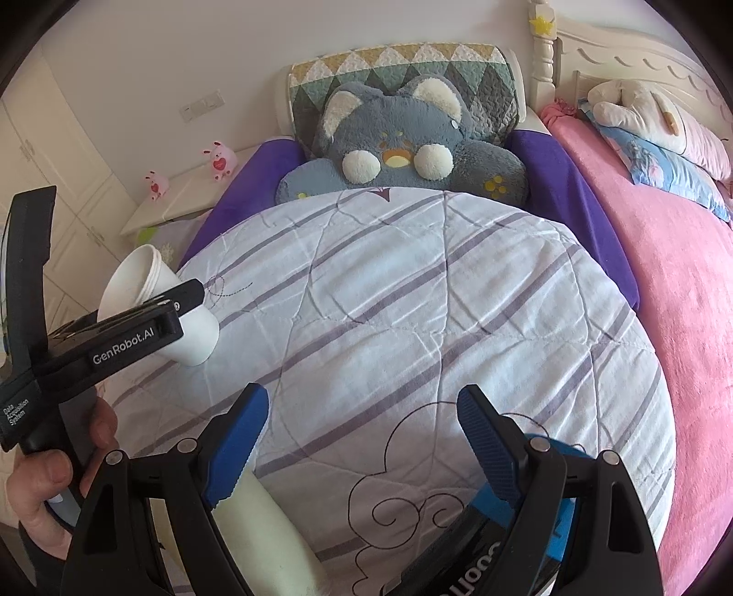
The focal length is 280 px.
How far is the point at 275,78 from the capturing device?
74.3 cm

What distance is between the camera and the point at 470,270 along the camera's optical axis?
19.9 cm

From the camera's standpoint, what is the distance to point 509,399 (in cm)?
14.9

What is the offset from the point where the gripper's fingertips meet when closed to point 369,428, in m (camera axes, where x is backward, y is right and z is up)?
(-0.032, 0.004, -0.032)

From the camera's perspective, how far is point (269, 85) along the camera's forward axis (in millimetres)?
771

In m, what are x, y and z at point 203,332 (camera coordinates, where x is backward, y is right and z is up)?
(-0.202, -0.127, -0.015)

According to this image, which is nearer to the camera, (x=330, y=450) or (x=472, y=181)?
(x=330, y=450)

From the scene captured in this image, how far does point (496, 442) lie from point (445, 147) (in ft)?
2.239

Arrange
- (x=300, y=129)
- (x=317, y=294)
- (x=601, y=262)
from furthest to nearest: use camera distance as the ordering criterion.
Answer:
(x=300, y=129), (x=601, y=262), (x=317, y=294)

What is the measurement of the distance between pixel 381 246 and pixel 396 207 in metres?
0.052

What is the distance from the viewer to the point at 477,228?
0.217m

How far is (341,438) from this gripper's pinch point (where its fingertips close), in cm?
5.3

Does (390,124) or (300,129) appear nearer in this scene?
(390,124)

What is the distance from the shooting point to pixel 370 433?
15.9cm

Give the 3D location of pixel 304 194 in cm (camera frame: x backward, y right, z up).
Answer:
(-66.6, -14.4, 30.7)

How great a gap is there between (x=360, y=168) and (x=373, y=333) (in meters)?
0.576

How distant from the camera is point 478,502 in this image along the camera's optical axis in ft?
0.325

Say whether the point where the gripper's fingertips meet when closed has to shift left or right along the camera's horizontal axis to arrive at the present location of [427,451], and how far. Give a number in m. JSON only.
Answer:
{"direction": "right", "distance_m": 0.037}

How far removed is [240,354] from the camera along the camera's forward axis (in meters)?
0.207

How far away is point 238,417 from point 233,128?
1.311m

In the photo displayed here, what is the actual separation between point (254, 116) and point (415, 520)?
1297 millimetres

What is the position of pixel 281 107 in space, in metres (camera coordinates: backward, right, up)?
(-0.693, -0.254, 0.652)

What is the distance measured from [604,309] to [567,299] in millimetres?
36

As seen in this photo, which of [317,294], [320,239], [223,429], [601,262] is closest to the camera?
[223,429]

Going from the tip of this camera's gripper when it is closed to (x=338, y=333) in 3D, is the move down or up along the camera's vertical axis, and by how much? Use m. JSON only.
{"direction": "up", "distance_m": 0.023}

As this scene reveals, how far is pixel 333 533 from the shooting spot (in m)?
0.131

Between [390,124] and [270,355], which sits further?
[390,124]
